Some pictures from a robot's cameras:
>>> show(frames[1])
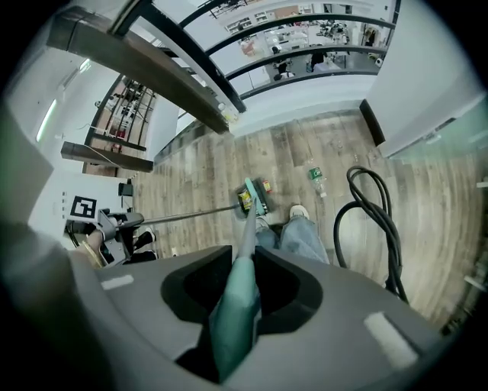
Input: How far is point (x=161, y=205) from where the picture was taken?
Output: 134.4 cm.
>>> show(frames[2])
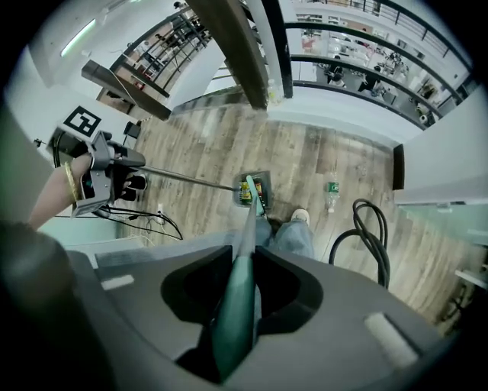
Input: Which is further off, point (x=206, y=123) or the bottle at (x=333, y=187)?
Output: I'd go with point (x=206, y=123).
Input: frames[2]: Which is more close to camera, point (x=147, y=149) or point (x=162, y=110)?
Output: The closer one is point (x=162, y=110).
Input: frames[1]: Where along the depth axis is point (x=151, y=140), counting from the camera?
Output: It's 152.0 cm away.
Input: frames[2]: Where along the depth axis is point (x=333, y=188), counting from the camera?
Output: The depth is 56.5 cm.
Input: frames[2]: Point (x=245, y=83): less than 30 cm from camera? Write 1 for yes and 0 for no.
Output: 0
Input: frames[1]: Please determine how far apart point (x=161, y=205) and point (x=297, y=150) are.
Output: My estimate is 164.0 cm.
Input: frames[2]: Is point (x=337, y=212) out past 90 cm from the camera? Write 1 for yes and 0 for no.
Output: 0
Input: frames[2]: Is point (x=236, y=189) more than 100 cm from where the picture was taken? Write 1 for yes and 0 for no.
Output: 0
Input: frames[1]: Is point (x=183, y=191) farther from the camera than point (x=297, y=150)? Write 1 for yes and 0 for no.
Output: 1
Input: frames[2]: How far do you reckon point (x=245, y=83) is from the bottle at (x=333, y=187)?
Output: 84.6 cm or so.
